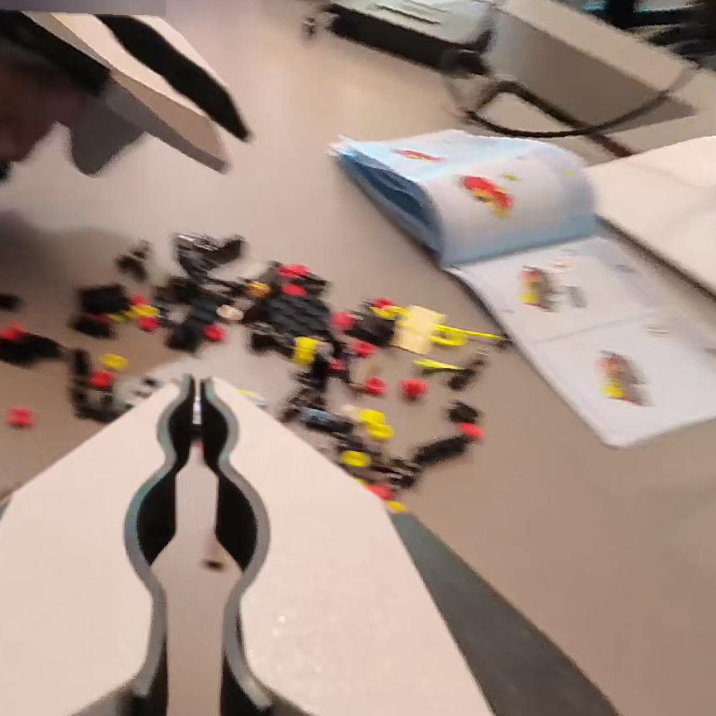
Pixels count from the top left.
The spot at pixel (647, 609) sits 25.8 centimeters from the camera.
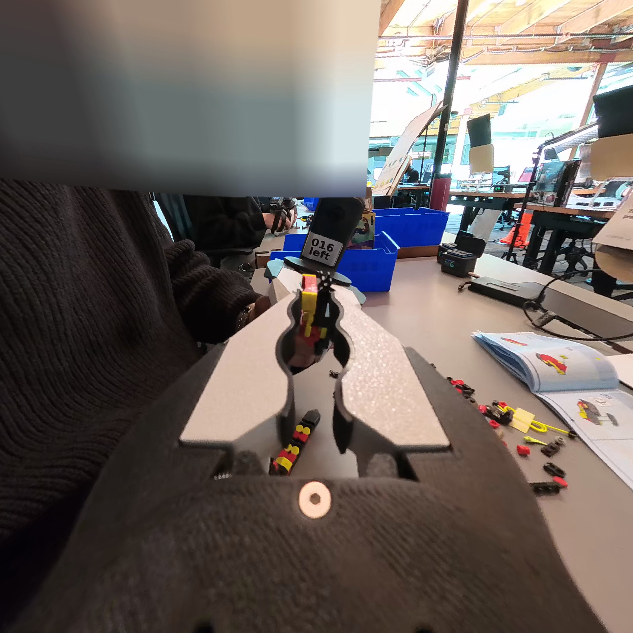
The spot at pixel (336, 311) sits 11.9 centimeters from the camera.
